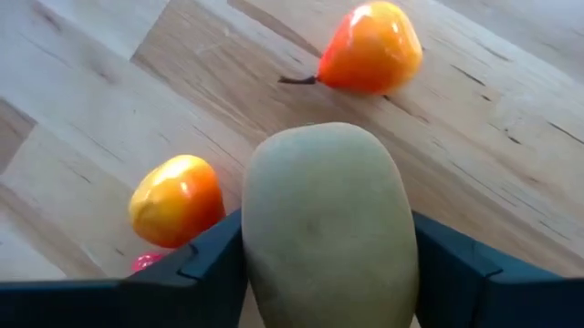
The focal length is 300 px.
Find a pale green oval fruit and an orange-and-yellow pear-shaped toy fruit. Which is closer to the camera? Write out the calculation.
Pale green oval fruit: pixel (331, 251), depth ≈ 7.1 cm
Orange-and-yellow pear-shaped toy fruit: pixel (371, 57), depth ≈ 9.3 cm
Compare the depths: 7.1 < 9.3
Closer: pale green oval fruit
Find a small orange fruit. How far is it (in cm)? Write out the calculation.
Position in the image: (177, 209)
Edges: (134, 229), (215, 176)
Apparent size = √((215 − 134)² + (229 − 176)²) = 97 px
Real size ≈ 3.1 cm
Depth = focal length × real size ÷ apparent size = 300 × 3.1 ÷ 97 = 9.6 cm
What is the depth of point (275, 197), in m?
0.075
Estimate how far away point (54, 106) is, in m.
0.126
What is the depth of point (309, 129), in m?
0.083
